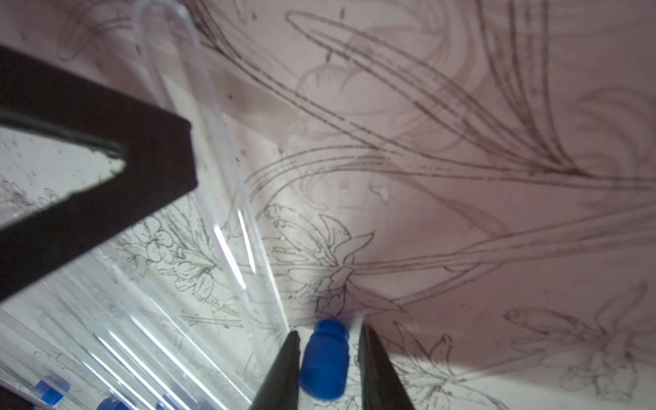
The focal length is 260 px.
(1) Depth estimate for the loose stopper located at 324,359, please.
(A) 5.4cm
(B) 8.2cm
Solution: B
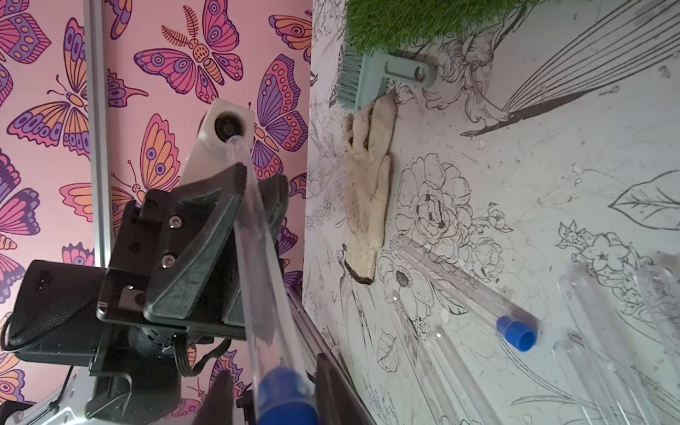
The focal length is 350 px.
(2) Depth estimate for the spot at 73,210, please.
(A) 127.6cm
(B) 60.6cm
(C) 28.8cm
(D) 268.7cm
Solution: B
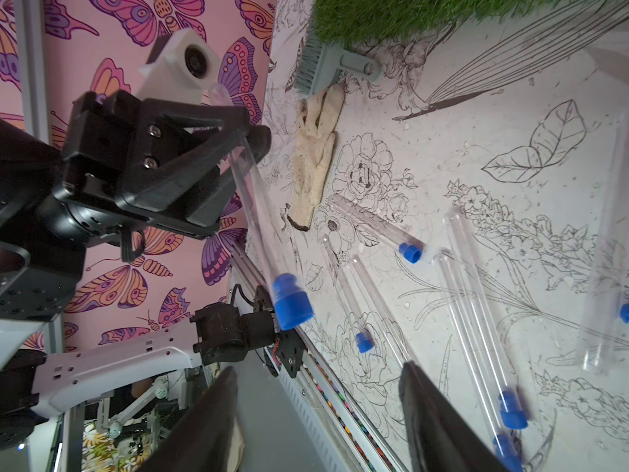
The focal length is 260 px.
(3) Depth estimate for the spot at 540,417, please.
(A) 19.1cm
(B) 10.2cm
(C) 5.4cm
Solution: A
